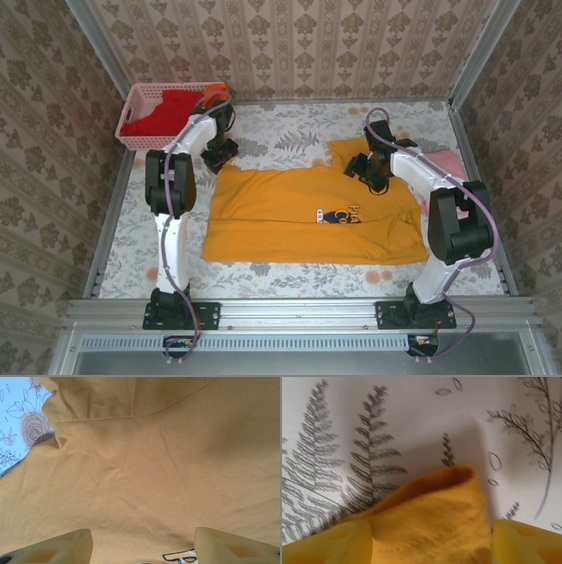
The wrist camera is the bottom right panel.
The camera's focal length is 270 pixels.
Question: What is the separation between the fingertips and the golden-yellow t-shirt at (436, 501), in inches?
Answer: 0.4 in away.

